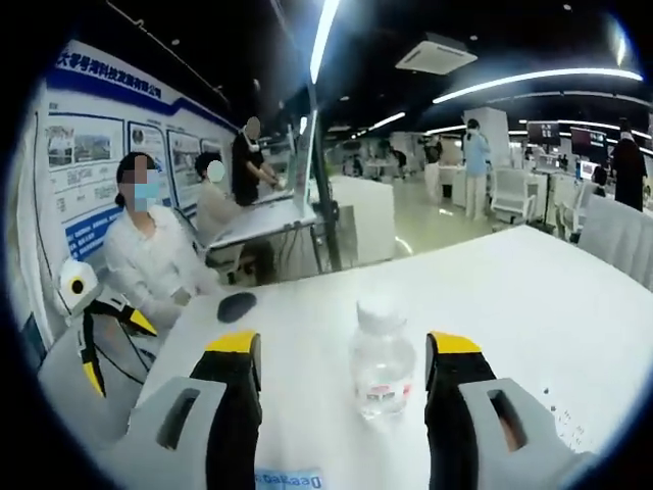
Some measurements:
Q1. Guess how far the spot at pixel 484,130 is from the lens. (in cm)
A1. The spot at pixel 484,130 sits about 308.7 cm away.

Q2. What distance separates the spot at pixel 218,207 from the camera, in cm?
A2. About 136.8 cm from the camera.

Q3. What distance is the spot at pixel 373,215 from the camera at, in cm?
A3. About 196.9 cm.

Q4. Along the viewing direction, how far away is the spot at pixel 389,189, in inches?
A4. 75.2 in or so.

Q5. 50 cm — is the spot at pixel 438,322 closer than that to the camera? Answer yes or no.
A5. Yes.

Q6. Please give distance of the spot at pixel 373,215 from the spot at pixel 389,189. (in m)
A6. Approximately 0.285 m.

